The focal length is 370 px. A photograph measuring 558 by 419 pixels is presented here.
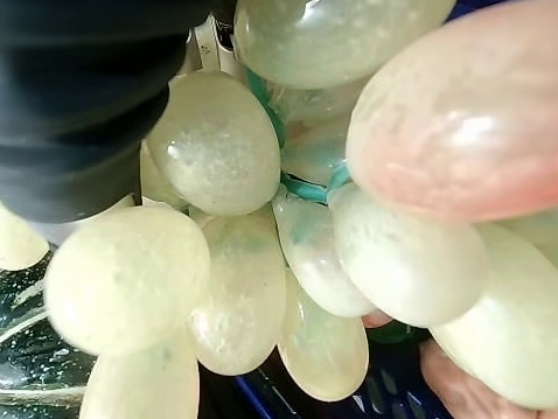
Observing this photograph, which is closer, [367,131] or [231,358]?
[367,131]

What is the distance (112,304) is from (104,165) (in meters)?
0.025

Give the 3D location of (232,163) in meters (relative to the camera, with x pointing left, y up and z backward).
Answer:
(0.010, 0.010, -0.077)

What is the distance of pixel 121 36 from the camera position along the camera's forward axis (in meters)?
0.048

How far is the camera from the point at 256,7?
0.066m

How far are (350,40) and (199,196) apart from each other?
0.044m

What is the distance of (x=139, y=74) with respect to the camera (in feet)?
0.178

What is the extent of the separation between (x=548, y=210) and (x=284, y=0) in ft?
0.193

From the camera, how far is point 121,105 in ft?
0.184

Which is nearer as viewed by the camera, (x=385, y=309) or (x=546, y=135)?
(x=546, y=135)

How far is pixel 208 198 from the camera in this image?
3.19 inches

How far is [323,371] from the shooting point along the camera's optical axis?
98 millimetres

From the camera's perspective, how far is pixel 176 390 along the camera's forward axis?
0.075m

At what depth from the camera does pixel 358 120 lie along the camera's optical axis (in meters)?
0.064

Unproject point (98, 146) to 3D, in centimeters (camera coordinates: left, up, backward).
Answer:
(2.9, 1.0, -5.8)

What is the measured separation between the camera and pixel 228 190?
0.080 metres

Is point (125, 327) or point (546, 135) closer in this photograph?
point (546, 135)

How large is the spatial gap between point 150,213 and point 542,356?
0.077 meters

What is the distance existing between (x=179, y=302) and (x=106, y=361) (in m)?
0.019

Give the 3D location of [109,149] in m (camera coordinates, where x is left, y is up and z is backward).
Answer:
(0.028, 0.010, -0.060)
